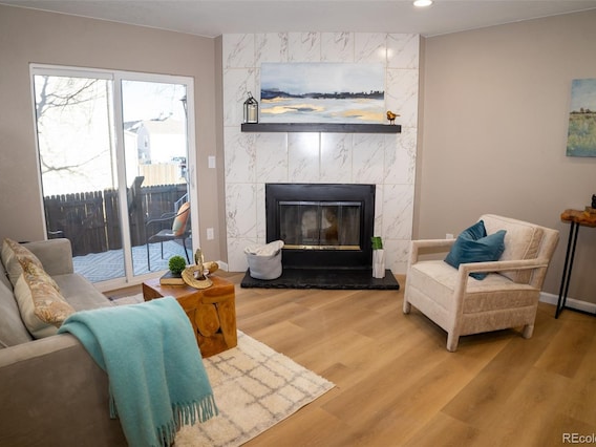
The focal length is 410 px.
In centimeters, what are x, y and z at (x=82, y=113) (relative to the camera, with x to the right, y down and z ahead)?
(-195, -99, 370)

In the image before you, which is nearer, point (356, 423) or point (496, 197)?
point (356, 423)

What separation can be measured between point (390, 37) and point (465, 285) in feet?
8.68

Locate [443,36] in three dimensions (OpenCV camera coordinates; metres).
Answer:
(1.46, -1.88, 4.14)

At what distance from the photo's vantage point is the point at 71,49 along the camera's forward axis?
346 centimetres

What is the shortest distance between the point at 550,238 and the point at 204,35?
144 inches

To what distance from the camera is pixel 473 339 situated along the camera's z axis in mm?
3055

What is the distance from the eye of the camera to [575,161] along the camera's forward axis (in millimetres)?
3483

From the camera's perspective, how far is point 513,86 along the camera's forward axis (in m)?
3.77

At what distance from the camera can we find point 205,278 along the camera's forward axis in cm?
281

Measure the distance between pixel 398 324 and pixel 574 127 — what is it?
2.21 m

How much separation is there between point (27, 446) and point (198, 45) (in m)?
3.86

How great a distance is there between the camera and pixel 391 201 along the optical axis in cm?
438

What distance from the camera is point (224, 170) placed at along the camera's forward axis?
174 inches

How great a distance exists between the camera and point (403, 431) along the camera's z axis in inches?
81.7

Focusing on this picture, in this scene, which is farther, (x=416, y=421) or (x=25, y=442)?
(x=416, y=421)

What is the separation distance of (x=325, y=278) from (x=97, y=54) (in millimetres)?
2961

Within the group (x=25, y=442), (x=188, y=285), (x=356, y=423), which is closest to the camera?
(x=25, y=442)

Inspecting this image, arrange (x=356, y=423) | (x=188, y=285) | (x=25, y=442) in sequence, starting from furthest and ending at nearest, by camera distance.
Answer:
1. (x=188, y=285)
2. (x=356, y=423)
3. (x=25, y=442)

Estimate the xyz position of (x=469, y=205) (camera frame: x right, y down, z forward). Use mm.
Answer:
(1742, -186, 4182)

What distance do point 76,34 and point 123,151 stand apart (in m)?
1.04

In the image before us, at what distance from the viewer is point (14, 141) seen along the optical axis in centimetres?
325
